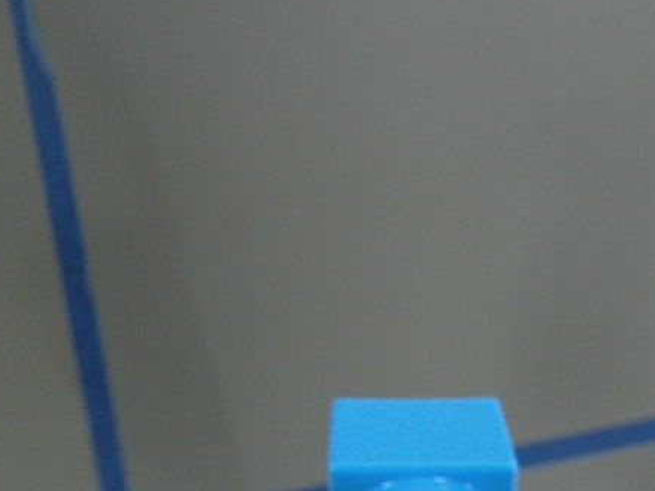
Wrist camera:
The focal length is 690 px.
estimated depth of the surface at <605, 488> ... 26.7 centimeters.
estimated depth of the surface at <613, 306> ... 25.9 centimeters.
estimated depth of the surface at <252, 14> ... 23.5 centimeters.
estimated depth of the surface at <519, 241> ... 25.3 centimeters.
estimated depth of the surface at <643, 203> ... 25.5 centimeters.
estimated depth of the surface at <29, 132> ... 23.7 centimeters.
